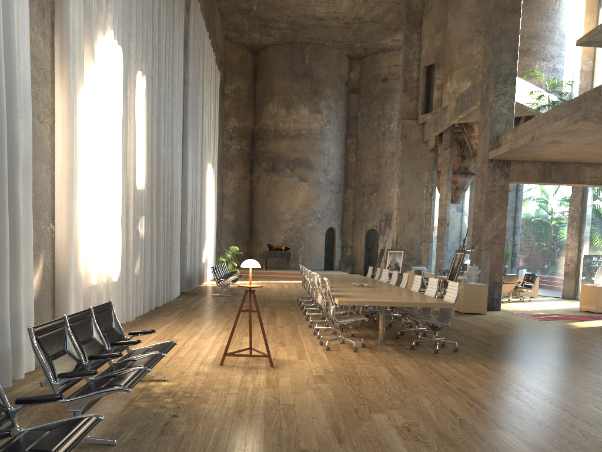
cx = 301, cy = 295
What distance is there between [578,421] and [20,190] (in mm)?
5521

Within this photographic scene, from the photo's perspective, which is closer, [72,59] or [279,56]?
[72,59]

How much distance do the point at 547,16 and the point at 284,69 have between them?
13428mm

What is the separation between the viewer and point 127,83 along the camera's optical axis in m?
8.38

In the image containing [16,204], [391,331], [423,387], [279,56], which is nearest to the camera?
[16,204]

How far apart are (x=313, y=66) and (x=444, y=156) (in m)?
10.1

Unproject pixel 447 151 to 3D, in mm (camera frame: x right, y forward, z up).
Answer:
(5420, 19089, 5329)

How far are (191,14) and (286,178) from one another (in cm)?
1209

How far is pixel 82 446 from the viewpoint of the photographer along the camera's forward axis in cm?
362

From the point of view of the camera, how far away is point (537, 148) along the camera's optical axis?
37.8 feet

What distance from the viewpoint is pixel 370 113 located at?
88.3 feet

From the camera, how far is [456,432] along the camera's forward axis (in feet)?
13.6

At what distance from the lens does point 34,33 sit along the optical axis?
18.1 ft

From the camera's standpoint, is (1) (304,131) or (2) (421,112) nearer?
(2) (421,112)

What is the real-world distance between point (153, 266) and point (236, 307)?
2.46 metres

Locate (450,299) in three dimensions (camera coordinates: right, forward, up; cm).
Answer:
(221, 765, -6)

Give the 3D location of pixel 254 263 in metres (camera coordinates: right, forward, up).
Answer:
(-0.56, 6.21, 0.38)

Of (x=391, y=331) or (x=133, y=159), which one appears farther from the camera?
(x=391, y=331)

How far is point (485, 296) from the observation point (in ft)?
40.9

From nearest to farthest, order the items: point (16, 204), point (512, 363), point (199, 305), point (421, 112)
1. point (16, 204)
2. point (512, 363)
3. point (199, 305)
4. point (421, 112)

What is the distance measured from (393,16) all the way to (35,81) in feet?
67.4

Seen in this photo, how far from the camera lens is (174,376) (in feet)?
18.5

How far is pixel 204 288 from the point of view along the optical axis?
56.6 ft
